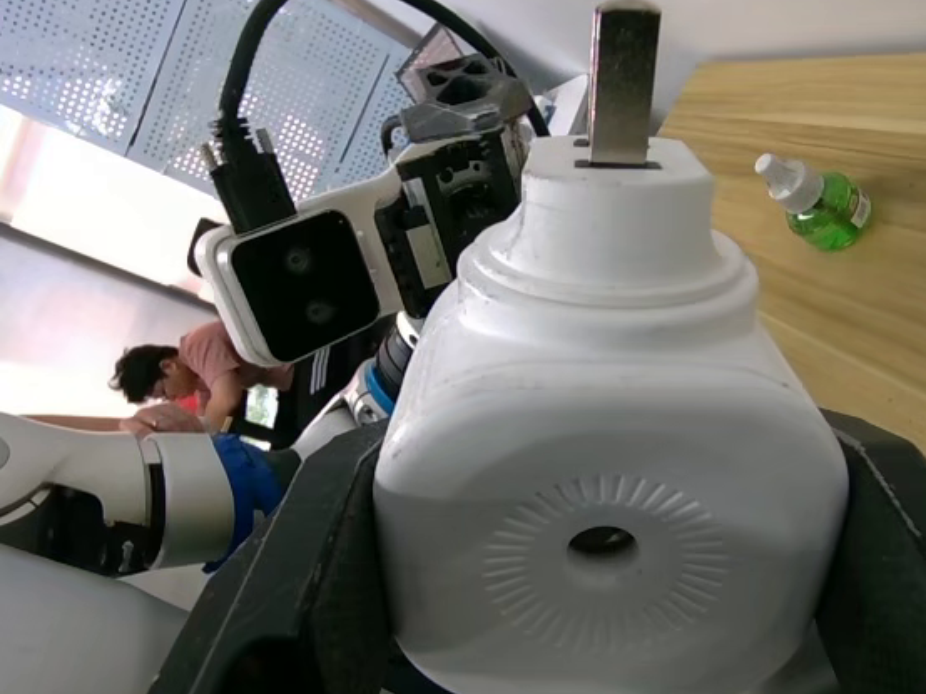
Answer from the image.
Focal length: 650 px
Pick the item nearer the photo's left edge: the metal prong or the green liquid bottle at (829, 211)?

the metal prong

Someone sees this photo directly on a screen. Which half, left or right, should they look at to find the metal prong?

right

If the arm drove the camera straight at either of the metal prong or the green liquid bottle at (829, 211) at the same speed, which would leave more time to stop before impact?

the green liquid bottle

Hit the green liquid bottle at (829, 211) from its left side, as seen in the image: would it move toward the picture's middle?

no

